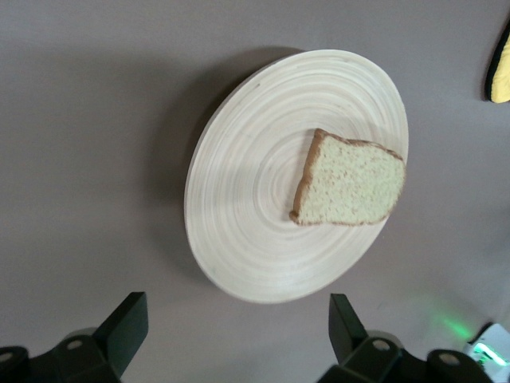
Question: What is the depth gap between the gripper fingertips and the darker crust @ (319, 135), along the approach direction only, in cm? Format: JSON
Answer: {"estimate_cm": 19.7}

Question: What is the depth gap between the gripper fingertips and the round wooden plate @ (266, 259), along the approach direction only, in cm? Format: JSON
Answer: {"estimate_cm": 22.3}

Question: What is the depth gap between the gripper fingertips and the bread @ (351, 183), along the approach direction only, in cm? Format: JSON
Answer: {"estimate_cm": 23.0}

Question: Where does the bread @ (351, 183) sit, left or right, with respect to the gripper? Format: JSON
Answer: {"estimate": "right"}

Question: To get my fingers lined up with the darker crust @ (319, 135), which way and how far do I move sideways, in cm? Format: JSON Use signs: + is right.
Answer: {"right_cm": 8.1}

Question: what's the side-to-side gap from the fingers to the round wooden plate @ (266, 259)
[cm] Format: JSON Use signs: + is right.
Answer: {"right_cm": 2.1}

